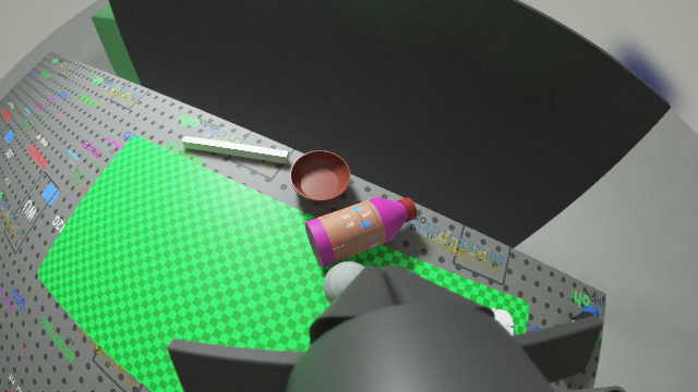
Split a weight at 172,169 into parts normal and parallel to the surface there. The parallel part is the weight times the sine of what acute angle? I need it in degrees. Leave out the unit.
0
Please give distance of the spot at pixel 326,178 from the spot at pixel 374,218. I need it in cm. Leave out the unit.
11.4
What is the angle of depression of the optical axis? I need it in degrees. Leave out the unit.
59
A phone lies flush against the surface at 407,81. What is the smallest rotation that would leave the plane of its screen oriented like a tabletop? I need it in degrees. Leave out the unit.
90
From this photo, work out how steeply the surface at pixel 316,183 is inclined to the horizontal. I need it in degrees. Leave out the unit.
0
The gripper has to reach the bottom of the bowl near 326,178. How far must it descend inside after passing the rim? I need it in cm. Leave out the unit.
2.2
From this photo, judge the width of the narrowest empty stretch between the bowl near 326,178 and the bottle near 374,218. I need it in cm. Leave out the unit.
2.2
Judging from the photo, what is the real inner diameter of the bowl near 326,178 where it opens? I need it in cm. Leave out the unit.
7.8
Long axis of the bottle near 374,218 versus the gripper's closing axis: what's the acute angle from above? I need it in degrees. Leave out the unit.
24
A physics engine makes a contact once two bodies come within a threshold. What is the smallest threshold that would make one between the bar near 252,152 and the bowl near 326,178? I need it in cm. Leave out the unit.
2.3
